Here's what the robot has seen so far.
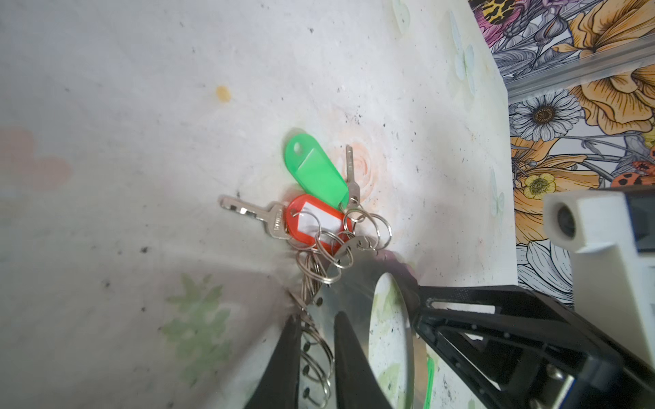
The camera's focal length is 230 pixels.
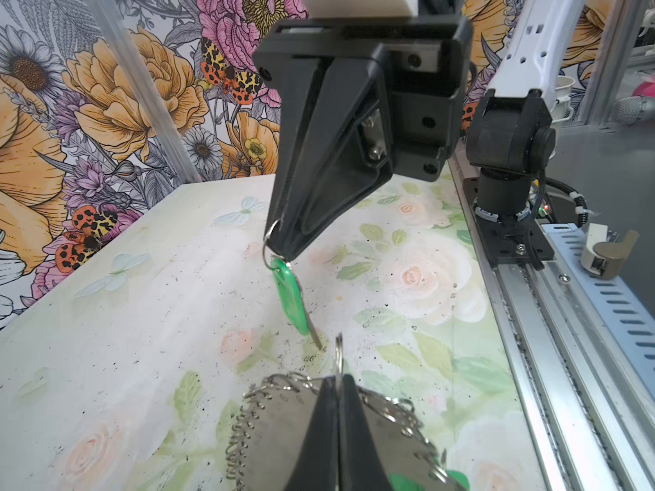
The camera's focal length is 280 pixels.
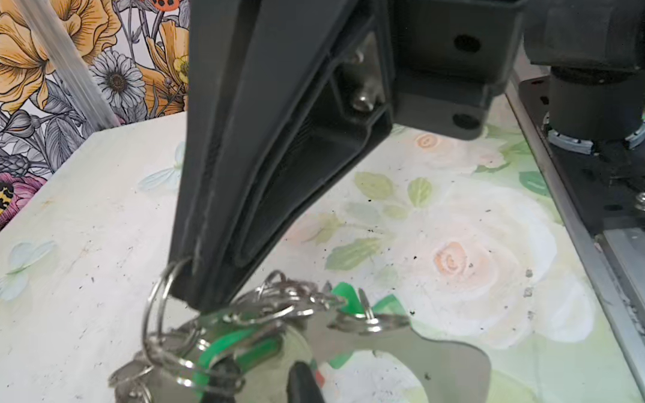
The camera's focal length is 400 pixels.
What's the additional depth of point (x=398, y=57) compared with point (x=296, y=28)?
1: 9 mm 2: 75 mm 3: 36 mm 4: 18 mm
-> 3
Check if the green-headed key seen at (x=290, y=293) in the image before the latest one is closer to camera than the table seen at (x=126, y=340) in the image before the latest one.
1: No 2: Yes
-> 2
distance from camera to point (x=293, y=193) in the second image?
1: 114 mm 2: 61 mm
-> 1
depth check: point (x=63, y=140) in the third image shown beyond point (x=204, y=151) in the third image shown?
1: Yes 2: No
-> 1
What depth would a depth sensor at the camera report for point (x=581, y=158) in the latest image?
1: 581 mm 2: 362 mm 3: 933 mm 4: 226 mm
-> 2
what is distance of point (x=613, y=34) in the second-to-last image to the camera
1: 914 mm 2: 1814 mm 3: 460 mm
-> 3
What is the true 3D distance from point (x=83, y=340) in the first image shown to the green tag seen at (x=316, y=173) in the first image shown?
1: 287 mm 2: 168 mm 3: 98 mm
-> 3
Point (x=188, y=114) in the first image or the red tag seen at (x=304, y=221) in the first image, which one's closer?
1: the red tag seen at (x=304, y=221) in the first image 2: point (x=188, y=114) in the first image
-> 2
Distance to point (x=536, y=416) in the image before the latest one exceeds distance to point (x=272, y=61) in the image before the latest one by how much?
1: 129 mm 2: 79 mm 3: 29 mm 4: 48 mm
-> 2
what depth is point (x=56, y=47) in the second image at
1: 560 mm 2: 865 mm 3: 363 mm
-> 1
